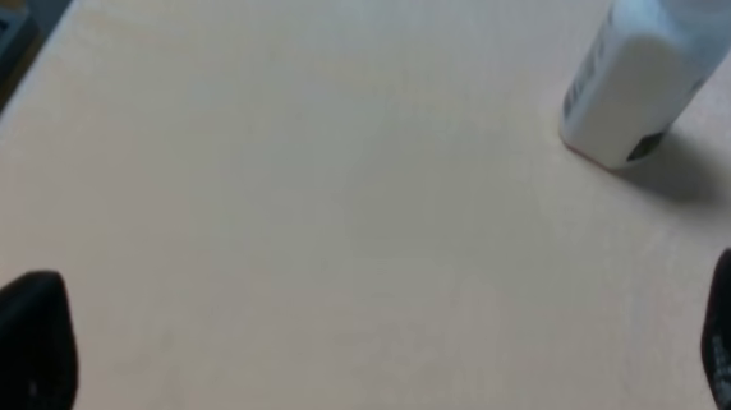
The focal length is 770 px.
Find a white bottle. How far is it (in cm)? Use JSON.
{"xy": [653, 51], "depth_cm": 35.6}
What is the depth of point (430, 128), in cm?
44.7
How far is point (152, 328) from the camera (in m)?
0.365
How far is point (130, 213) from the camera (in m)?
0.400
